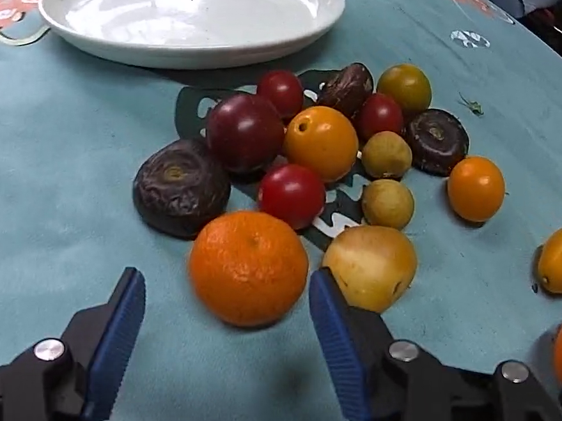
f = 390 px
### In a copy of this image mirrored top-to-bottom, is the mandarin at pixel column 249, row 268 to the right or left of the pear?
left

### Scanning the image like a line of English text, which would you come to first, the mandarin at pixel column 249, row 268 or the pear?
the mandarin

